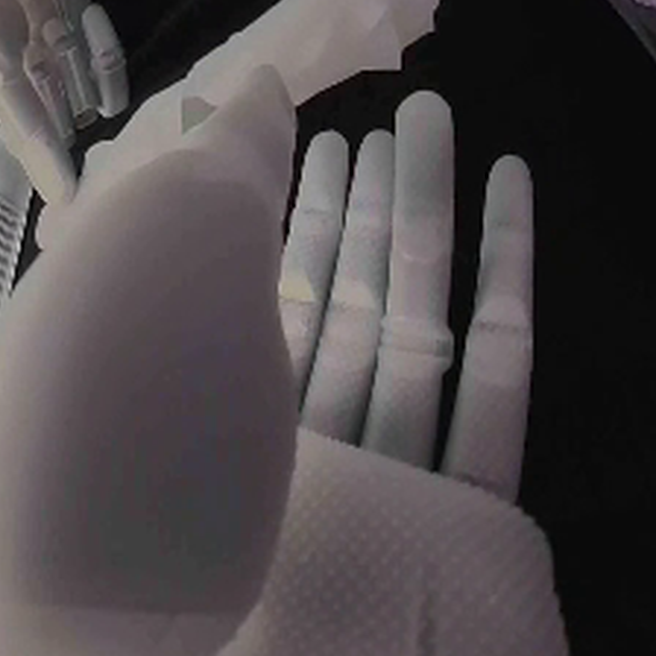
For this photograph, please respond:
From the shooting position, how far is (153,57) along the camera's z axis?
946 mm

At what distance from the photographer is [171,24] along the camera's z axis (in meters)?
0.932

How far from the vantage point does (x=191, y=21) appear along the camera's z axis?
89.0 cm

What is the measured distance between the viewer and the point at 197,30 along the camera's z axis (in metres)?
0.872

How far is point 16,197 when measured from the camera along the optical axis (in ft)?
3.650

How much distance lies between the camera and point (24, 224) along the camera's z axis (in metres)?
1.141

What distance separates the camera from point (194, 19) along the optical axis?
2.906 feet

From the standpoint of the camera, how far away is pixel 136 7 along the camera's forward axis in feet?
3.004
